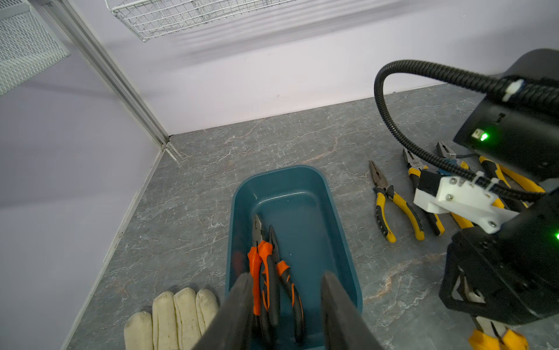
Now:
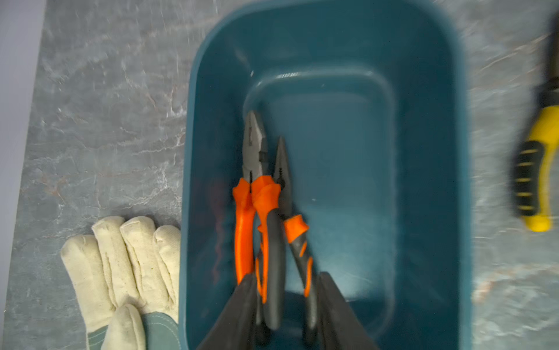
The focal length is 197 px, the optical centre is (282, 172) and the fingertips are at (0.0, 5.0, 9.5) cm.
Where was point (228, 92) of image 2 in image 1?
[244, 209]
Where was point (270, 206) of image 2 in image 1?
[268, 253]
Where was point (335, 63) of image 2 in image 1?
[291, 190]
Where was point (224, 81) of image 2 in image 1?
[244, 202]
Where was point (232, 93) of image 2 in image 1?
[246, 209]
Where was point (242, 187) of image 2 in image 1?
[252, 251]
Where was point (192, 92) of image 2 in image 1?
[232, 210]
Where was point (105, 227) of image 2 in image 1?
[165, 296]
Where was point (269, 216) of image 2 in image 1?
[268, 259]
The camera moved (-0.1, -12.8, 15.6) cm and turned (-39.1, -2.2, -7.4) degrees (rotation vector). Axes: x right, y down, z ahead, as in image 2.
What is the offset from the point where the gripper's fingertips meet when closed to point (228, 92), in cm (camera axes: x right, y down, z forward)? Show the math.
Match in image 1: (244, 209)
Lens distortion: small, but non-square pixels can throw off triangulation
Estimated depth ~ 16.5 cm
Right of the camera ~ -4.5 cm
Down from the camera ~ -6.2 cm
Offset = (right, down, depth) - fingertips = (-4.5, -6.2, 16.5) - (0.0, 5.0, 9.5) = (-4.5, -11.2, 7.0) cm
Between the fingers? no
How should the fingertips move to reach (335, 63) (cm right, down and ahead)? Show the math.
Match in image 1: (291, 190)
Lens distortion: small
Without the rotation = (291, 190) rotated by (39.1, 2.2, 7.4) degrees = (309, 42)
Parallax in x = 309 - 335 = -26 px
Pixels from centre = 309 - 282 = 27 px
Depth = (focal length * move right - pixels from centre * move ahead) / parallax = (197 * (-0.1) - 27 * 15.6) / (-26) = (-19.7 - 421.2) / (-26) = -440.9 / (-26) = 17.0 cm
Right of the camera ~ 4.6 cm
Down from the camera ~ -8.8 cm
Offset = (right, down, depth) - fingertips = (4.6, -8.8, 17.0) - (0.0, 5.0, 9.5) = (4.6, -13.8, 7.5) cm
Between the fingers? no
